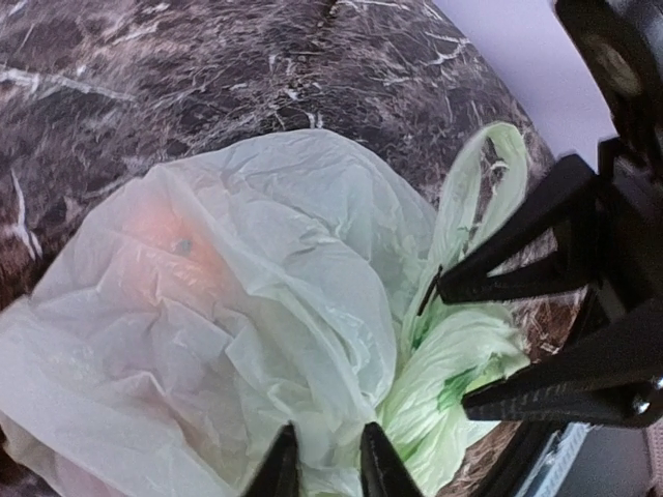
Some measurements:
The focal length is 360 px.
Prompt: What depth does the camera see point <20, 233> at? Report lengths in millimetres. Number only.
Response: 170

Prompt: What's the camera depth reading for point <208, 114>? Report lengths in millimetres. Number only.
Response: 250

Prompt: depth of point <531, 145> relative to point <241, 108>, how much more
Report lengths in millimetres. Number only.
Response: 182

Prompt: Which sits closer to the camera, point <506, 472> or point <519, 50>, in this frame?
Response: point <506, 472>

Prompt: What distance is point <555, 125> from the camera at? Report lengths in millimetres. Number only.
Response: 497

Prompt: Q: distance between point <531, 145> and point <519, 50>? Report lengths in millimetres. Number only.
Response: 194

